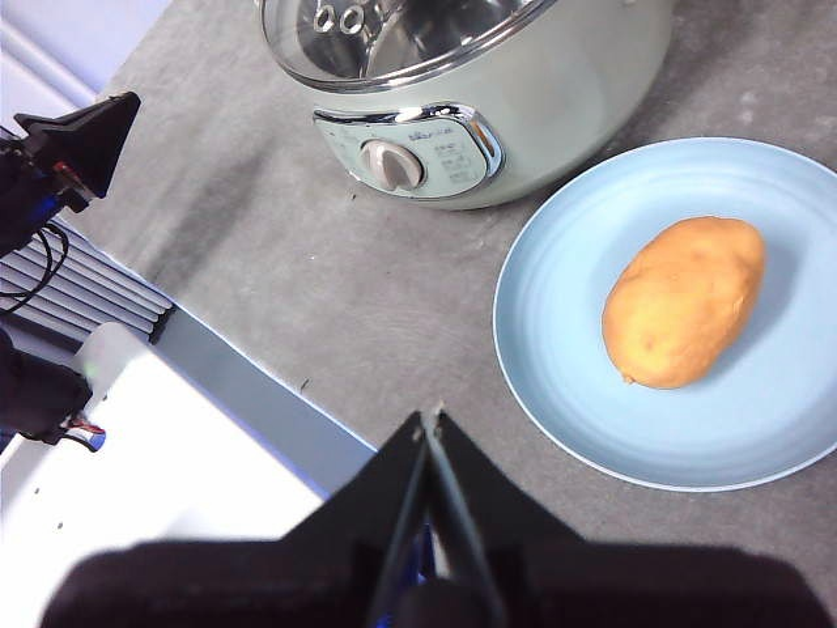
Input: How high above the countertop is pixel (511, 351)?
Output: Its height is 16 mm.
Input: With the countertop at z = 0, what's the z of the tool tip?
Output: The tips are 210 mm up.
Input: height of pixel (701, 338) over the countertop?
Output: Its height is 46 mm.
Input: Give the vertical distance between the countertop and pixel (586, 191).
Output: Its height is 19 mm.
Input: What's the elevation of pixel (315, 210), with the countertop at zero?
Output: Its height is 0 mm.
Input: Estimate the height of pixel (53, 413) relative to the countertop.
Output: Its height is 29 mm.
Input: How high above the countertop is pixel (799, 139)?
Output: Its height is 0 mm.
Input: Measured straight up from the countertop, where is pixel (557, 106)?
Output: Its height is 78 mm.
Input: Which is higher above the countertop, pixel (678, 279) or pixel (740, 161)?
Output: Pixel (678, 279) is higher.
